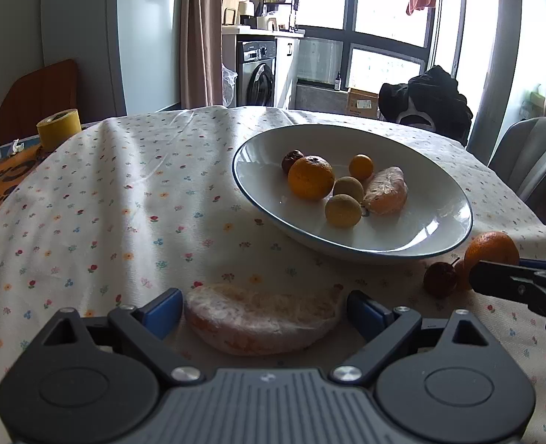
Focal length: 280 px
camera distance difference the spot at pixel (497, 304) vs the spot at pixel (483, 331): 8.9 centimetres
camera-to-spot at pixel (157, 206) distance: 22.1 centimetres
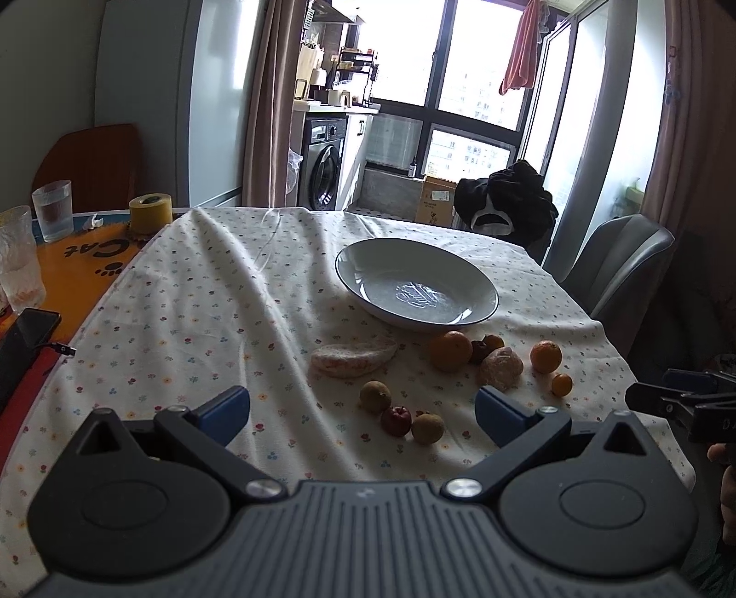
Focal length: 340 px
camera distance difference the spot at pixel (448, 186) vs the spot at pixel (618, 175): 137.4 centimetres
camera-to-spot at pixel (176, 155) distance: 86.8 centimetres
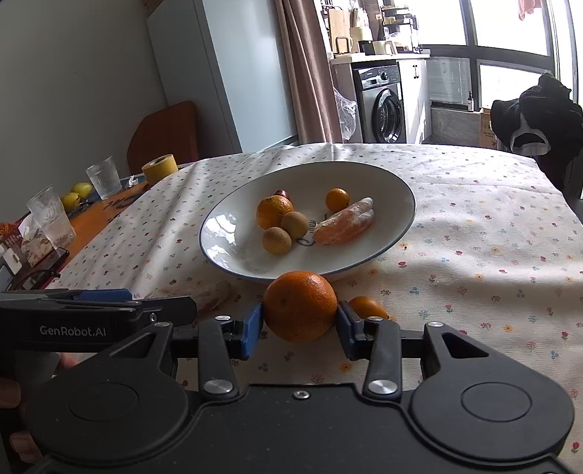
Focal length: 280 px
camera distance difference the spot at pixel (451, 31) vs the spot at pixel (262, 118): 64.0 centimetres
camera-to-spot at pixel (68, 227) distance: 44.0 centimetres
